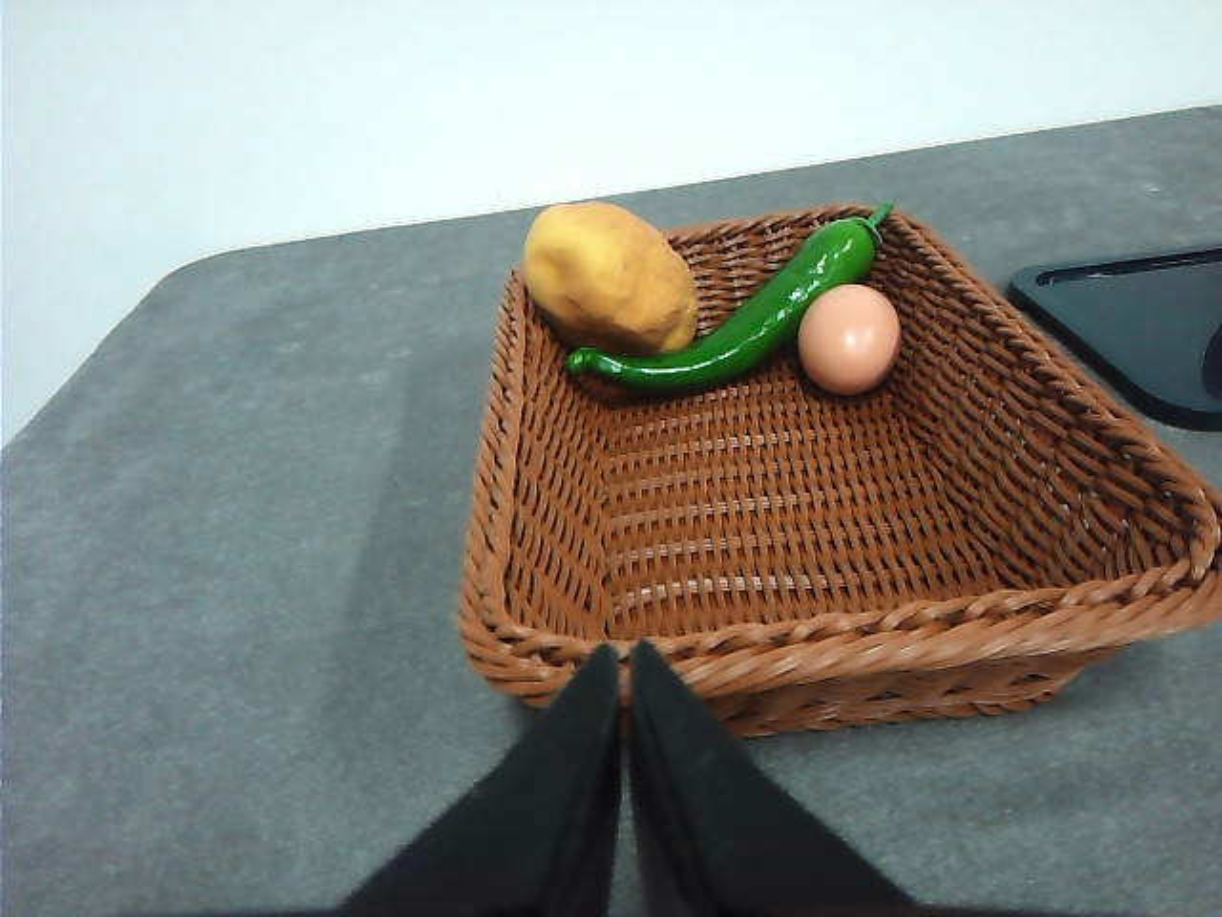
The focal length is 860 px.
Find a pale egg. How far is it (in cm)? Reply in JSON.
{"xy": [850, 341], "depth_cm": 36.0}
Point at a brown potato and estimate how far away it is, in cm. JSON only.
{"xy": [608, 277], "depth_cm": 35.6}
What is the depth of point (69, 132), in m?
0.628
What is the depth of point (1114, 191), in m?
0.583
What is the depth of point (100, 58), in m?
0.606
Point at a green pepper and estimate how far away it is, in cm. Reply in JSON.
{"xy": [736, 337], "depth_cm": 39.2}
